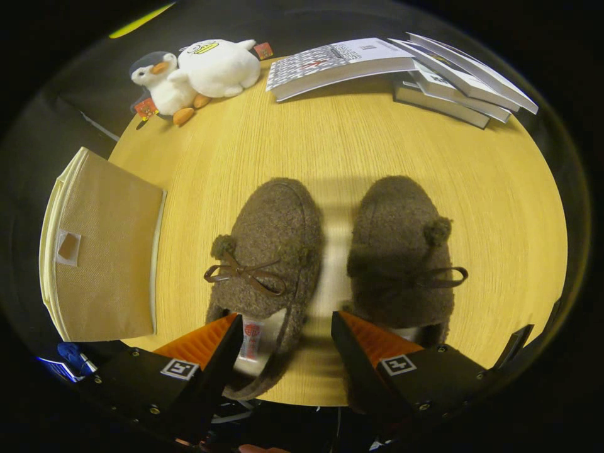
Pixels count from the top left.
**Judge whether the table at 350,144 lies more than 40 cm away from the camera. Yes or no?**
no

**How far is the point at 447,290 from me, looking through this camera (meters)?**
The camera is separated from the point at 447,290 by 0.112 m.

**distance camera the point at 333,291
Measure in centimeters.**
The point at 333,291 has a depth from the camera of 18.9 cm.

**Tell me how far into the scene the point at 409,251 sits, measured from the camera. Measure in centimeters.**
The estimated depth of the point at 409,251 from the camera is 13.1 cm.

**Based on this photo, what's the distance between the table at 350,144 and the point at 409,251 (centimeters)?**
Straight-line distance, the table at 350,144 to the point at 409,251: 17.7 cm.

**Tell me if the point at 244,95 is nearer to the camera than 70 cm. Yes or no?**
yes

